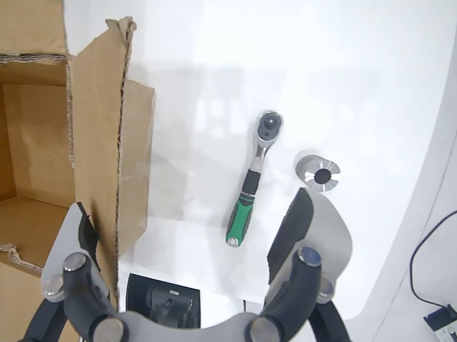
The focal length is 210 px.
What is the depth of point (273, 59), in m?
0.259
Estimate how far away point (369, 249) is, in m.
0.295
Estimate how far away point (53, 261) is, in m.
0.084
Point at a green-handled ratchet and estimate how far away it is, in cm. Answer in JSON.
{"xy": [269, 125], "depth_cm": 26.5}
